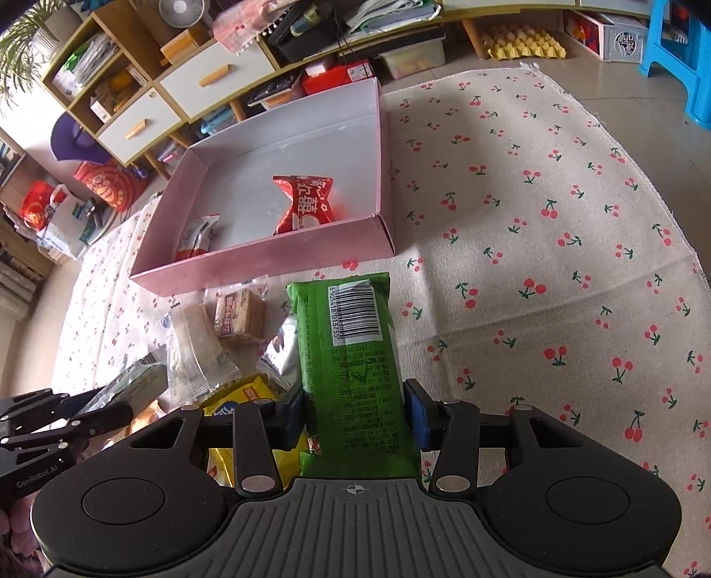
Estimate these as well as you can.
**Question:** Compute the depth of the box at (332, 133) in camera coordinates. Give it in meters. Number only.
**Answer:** 0.323

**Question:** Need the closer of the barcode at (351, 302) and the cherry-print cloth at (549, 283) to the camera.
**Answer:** barcode

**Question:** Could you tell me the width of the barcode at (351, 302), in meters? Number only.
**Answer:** 0.019

